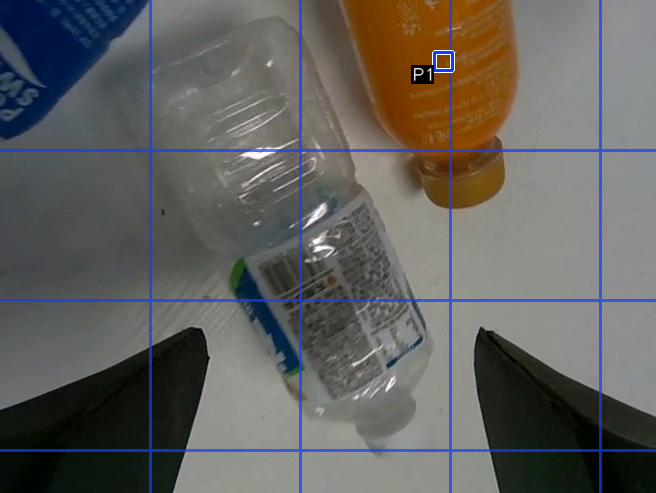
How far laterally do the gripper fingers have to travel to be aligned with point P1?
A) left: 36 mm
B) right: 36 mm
B
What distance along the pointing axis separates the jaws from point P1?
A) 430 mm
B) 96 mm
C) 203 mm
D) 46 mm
B
